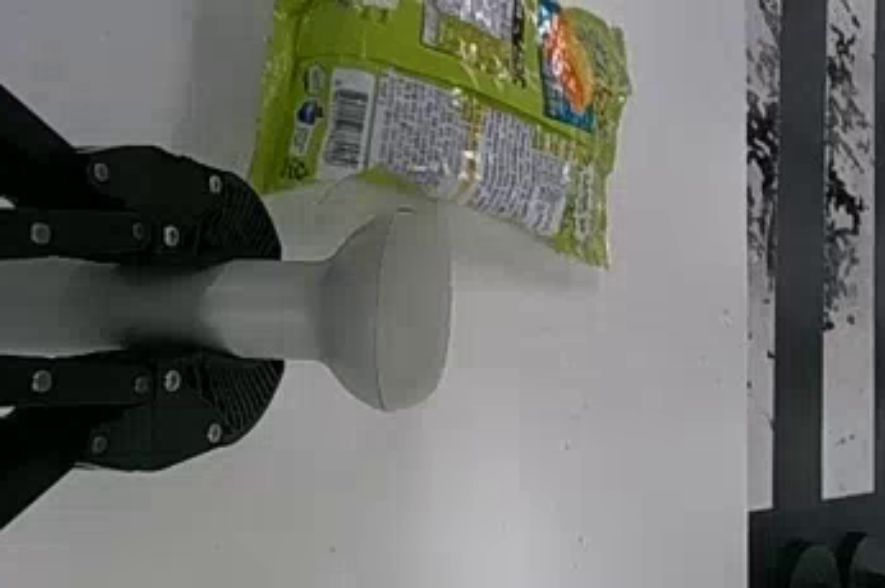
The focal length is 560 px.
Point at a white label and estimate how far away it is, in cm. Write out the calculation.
Pixel: (351, 83)
Opposite edges: (339, 176), (356, 73)
Size in pixels = sqrt((356 - 339)^2 + (176 - 73)^2) = 104 px
Physical size: about 4.8 cm
Distance = focal length * physical size / size in pixels = 560 * 4.8 / 104 = 25.8 cm
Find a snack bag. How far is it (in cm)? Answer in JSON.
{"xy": [456, 95], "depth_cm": 27.8}
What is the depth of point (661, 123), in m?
0.448
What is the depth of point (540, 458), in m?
0.369
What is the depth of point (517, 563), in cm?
35.7
